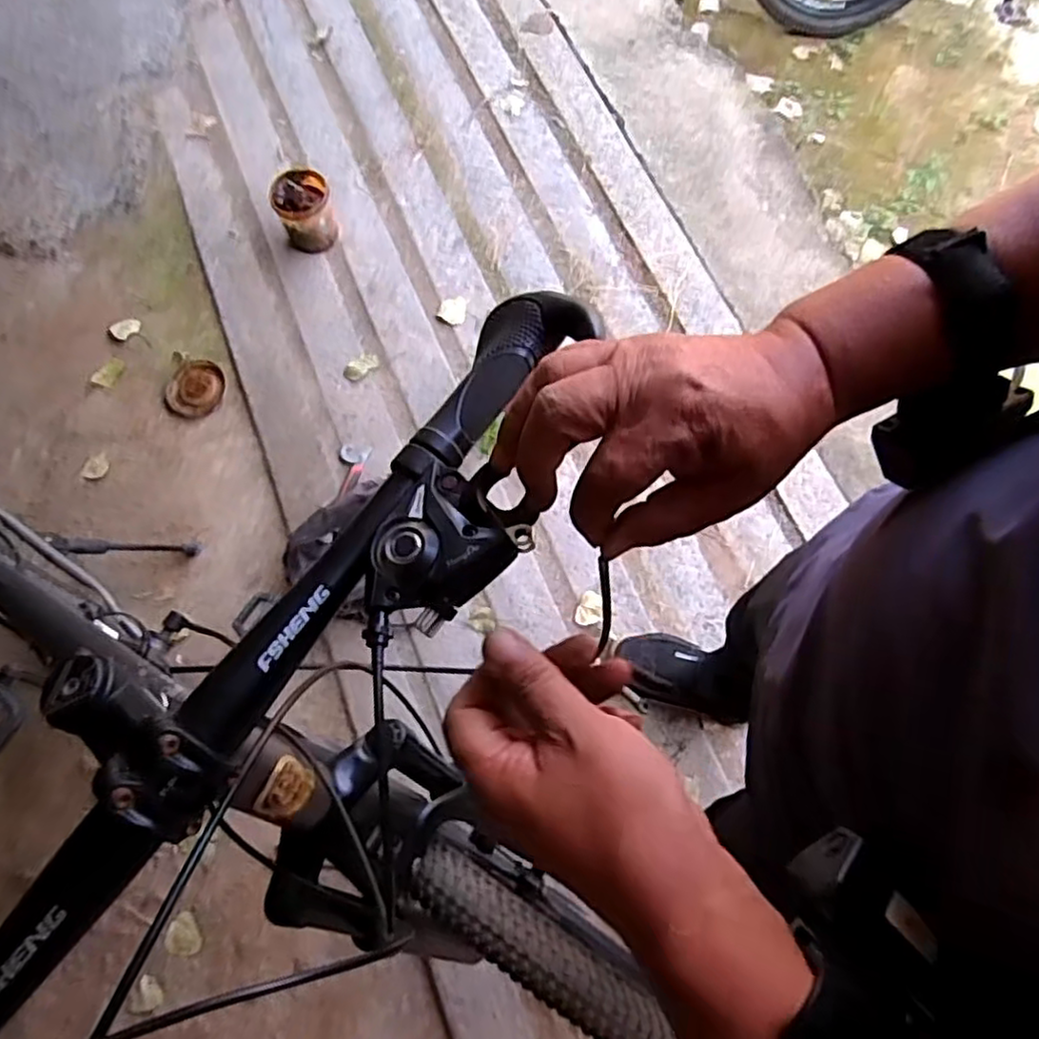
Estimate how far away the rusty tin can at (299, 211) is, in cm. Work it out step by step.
Endpoints: (306, 168), (306, 254)
True size ≈ 18.2 cm
Size in the image = 254 - 168 = 86 px
Focal length ≈ 690 px
Depth = focal length · true size / size in the image = 690 · 18.2 / 86 = 146.0 cm
